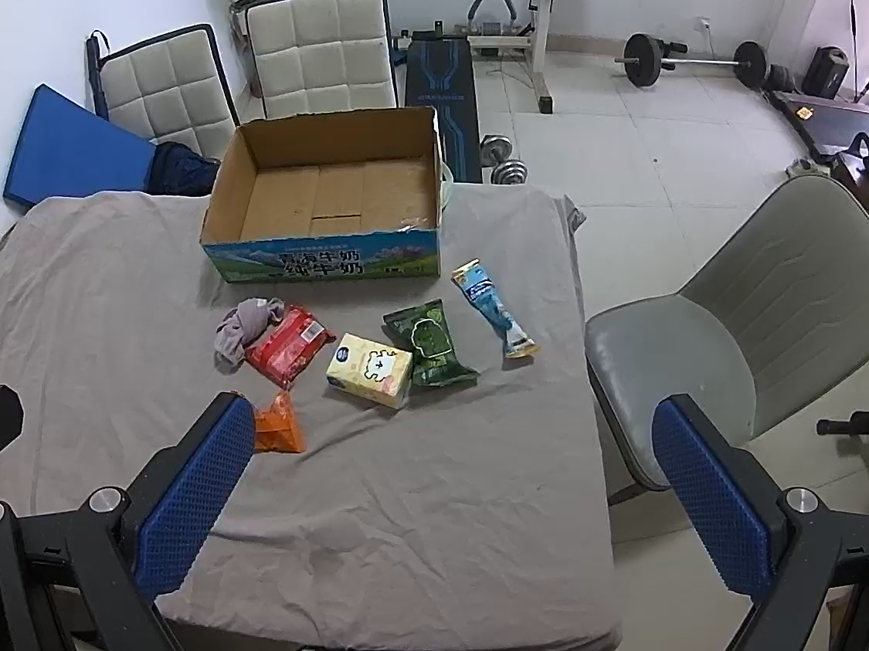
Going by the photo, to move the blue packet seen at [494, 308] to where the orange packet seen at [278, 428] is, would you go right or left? Left.
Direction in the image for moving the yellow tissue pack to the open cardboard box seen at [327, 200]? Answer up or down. Up.
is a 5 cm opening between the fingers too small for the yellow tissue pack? Yes.
